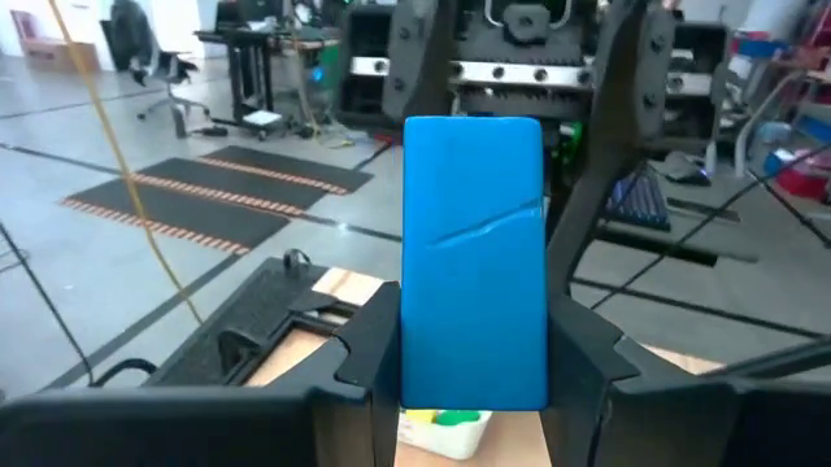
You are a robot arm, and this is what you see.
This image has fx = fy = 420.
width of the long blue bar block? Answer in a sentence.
The real width of the long blue bar block is roughly 30 mm.
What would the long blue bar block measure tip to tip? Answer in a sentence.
The estimated length of the long blue bar block is 61 mm.
